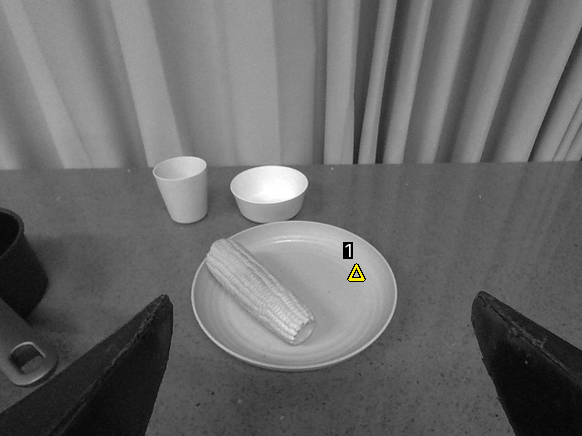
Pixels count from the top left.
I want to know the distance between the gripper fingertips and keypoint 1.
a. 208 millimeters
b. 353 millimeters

b

